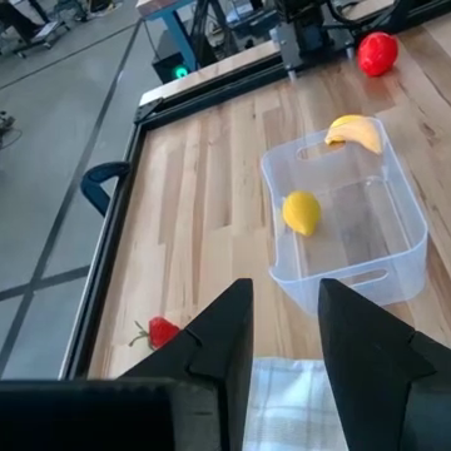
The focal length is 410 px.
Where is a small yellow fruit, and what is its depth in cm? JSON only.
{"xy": [301, 206], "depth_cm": 47.3}
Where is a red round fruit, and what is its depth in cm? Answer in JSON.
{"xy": [376, 55], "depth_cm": 62.0}
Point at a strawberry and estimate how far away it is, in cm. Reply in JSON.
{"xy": [159, 332], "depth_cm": 45.7}
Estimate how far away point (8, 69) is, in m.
5.667
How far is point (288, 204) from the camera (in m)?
0.477
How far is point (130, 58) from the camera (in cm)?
430.1
